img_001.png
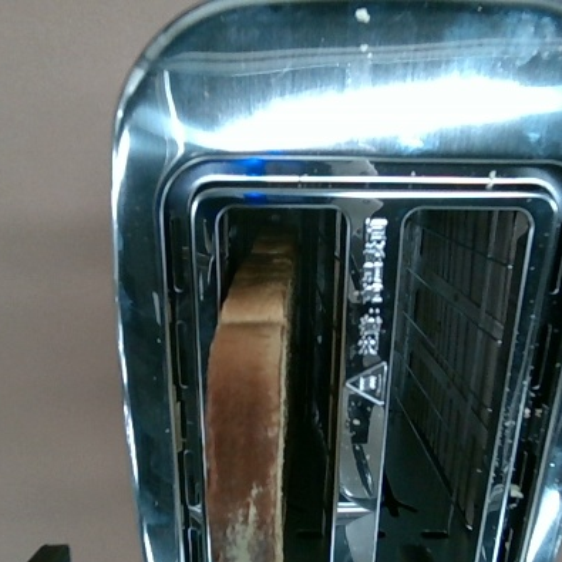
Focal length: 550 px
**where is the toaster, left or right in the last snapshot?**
right

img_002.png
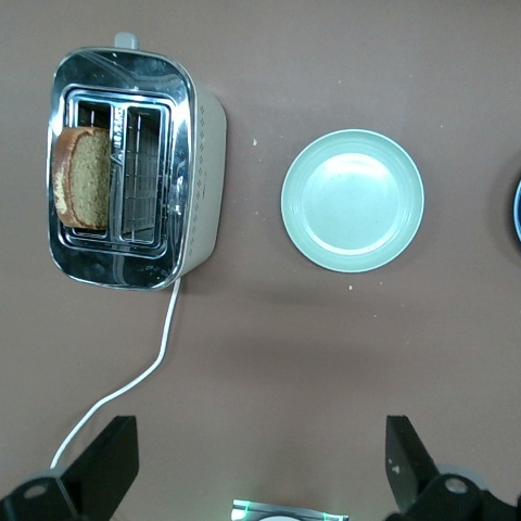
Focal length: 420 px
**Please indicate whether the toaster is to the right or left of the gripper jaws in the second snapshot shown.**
left

